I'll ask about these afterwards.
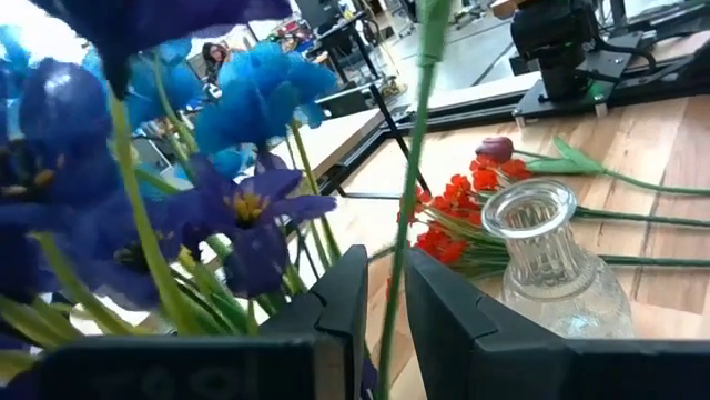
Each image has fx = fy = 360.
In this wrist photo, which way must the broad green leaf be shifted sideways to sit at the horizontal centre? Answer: left
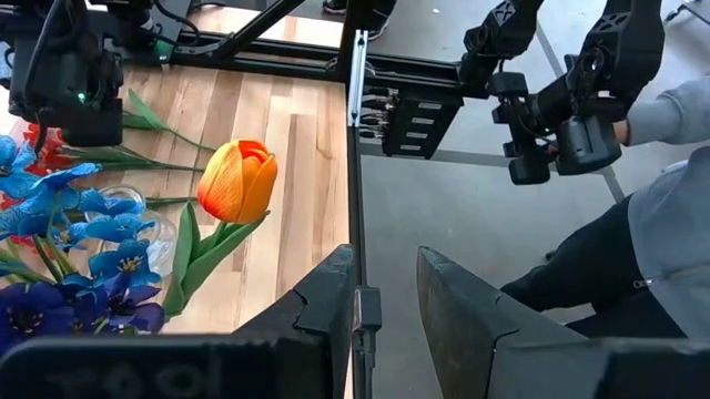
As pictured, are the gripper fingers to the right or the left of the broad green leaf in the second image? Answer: right
